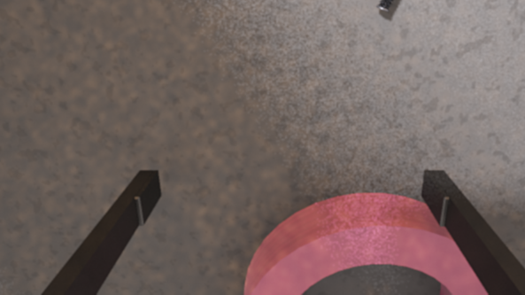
(1) Pixel column 115, row 50 — left of the gripper or not?
A. No B. Yes
Solution: B.
(2) Figure out whether pixel column 19, row 162 lies left or right of the hand.
A. left B. right
Solution: A.
(3) You're looking through the wrist camera. How would you move to aim straight at pixel column 171, row 208?
A. right: 0.05 m; down: 0.02 m B. left: 0.05 m; down: 0.02 m
Solution: B.
